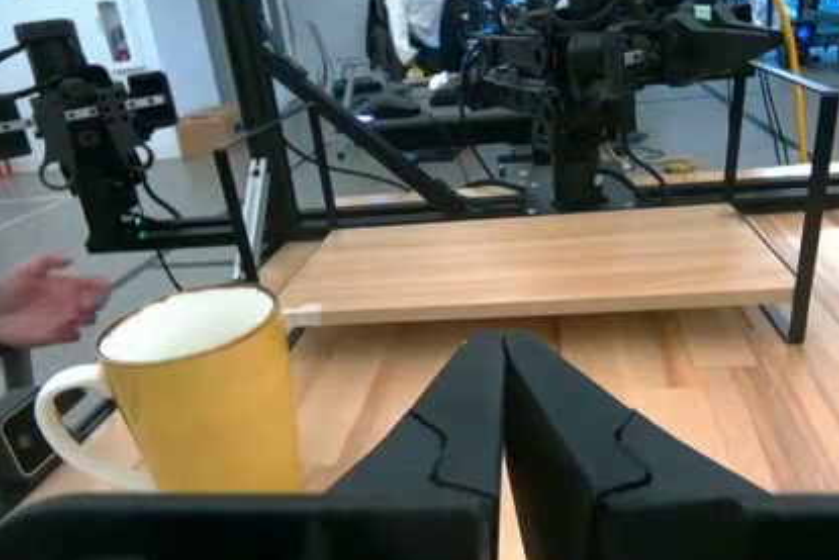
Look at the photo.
sideways and vertical correction to aim the gripper at the mug at (193, 356)? Report lengths in m. Reply in plain English.

Jog 0.130 m to the left and 0.103 m down.

how far do I still have to push forward to be even with the mug at (193, 356)
Report lengths in m. Reply in plain English.

I'd say 0.177 m.

